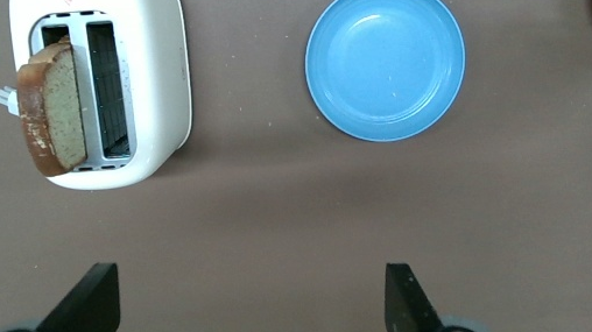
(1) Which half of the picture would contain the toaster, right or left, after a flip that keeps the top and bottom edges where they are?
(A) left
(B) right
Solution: (B)
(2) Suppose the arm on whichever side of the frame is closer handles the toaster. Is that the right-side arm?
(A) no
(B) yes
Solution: (A)
